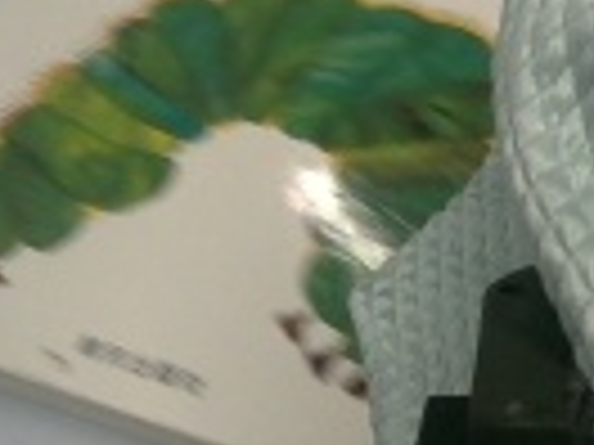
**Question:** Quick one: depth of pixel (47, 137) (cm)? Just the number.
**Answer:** 22.9

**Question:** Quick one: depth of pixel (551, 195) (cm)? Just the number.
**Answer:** 8.5

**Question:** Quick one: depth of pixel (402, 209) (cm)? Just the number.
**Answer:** 20.4

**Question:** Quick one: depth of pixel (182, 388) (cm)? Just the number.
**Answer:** 19.0

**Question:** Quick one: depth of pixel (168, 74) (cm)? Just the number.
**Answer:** 23.4

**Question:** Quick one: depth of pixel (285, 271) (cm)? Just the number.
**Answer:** 20.0

